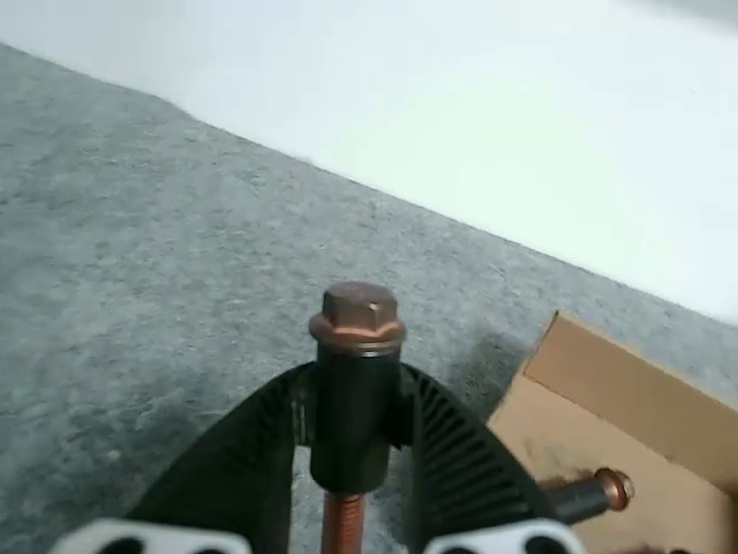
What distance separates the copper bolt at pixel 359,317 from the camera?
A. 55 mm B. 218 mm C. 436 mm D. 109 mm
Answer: D.
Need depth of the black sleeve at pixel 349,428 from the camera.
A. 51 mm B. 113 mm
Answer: B.
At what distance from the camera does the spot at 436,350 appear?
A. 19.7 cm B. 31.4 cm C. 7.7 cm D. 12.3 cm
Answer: B.
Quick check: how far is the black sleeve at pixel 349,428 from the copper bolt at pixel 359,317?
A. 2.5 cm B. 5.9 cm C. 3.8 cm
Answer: A.
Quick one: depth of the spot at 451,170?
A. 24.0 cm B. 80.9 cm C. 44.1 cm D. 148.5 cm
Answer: C.
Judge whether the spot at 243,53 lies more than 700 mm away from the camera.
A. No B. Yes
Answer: A.
